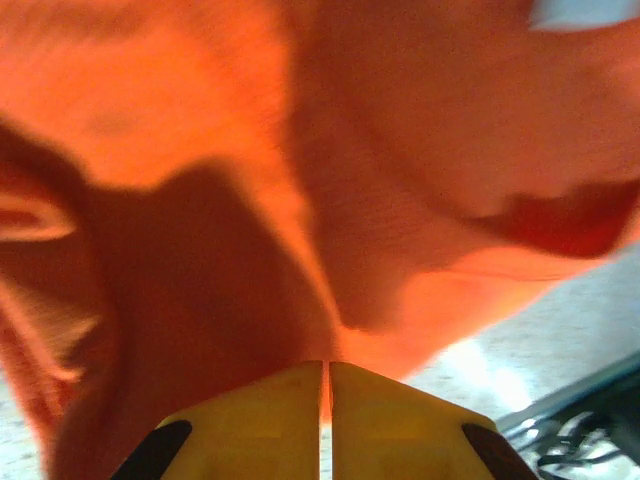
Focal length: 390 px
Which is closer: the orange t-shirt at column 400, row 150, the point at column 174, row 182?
the point at column 174, row 182
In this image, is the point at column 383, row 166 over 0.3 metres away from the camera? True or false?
false
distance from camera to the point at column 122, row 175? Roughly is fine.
about 8 centimetres
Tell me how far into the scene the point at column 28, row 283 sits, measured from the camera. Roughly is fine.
about 8 centimetres
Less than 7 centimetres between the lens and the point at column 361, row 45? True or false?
false
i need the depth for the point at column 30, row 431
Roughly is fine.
about 11 centimetres
